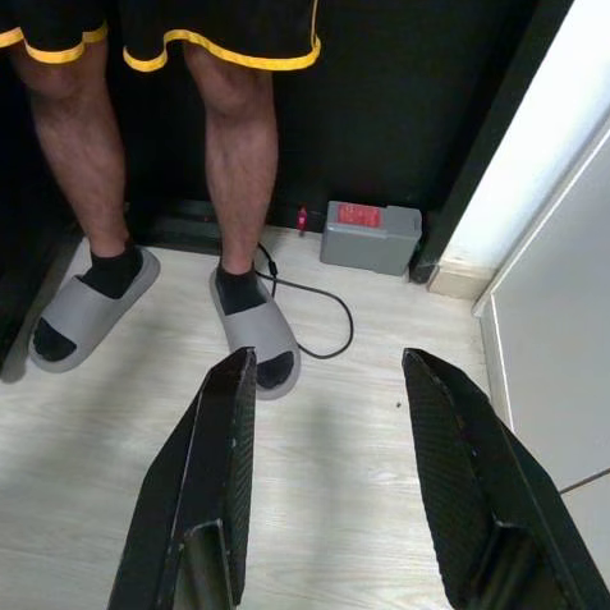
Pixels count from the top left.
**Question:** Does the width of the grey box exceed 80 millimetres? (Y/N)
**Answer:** Y

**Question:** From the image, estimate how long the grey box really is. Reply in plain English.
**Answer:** Looks like 168 millimetres.

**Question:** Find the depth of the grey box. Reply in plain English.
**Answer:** Roughly 947 millimetres.

